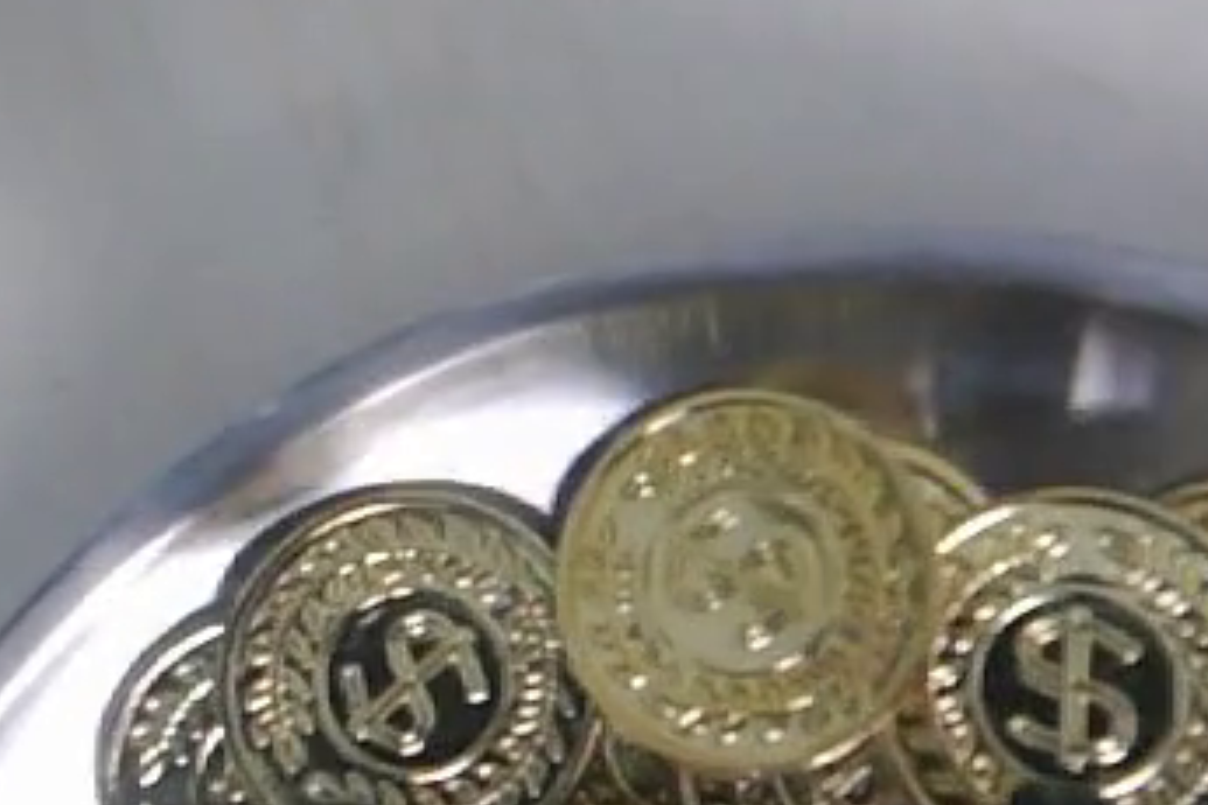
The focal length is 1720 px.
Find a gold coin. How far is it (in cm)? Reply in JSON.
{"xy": [747, 547], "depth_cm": 15.3}
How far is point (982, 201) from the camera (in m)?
0.16
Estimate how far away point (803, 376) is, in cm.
15.6
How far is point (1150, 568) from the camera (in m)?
0.15
